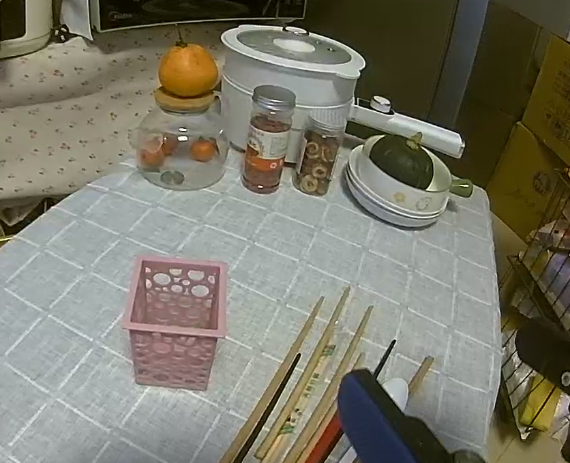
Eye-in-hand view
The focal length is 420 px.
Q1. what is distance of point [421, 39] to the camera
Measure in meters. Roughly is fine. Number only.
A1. 0.83

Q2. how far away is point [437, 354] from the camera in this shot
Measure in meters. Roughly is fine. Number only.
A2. 0.46

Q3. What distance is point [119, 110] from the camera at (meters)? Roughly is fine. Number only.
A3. 0.73

